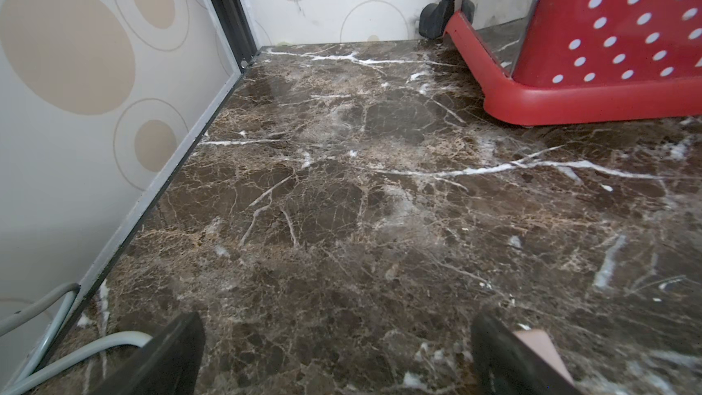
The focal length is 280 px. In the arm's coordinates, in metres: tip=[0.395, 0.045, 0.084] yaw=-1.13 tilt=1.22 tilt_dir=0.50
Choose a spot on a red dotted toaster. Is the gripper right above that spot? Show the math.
Red dotted toaster: at (626, 32)
Where the gripper would land: (355, 371)
Offset right in the picture ≈ 0.188 m
Offset up in the picture ≈ 0.151 m
Picture right, in the arm's axes = (cos(yaw), sin(yaw)) = (cos(-1.13), sin(-1.13)) = (0.427, -0.904)
Picture up, in the arm's axes = (-sin(yaw), cos(yaw)) = (0.904, 0.427)
Move = offset right × picture right + offset up × picture up = 0.188 × (0.427, -0.904) + 0.151 × (0.904, 0.427) = (0.217, -0.105) m
Goal = tip + move = (0.395, 0.045) + (0.217, -0.105) = (0.612, -0.060) m
Length of the move = √(0.217² + (-0.105)²) = 0.241 m
Lined up (within 0.02 m)? 0.241 ≥ 0.02, so no
